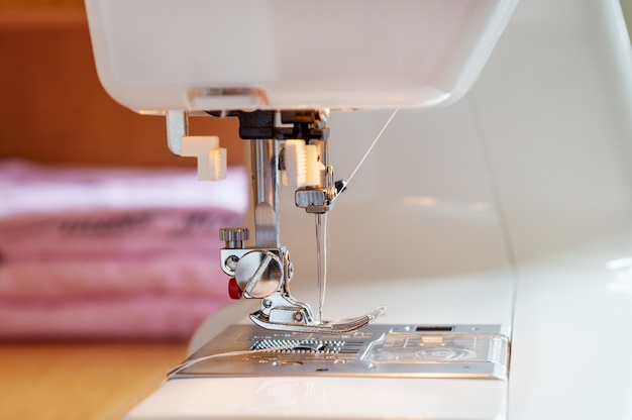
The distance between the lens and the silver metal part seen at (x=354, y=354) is 15.5 inches.
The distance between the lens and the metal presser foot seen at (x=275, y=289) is 15.5 inches.
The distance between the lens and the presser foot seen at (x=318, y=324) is 15.7 inches.
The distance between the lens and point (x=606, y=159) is 19.0 inches.
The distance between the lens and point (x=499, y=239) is 19.9 inches.
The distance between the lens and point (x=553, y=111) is 19.3 inches.
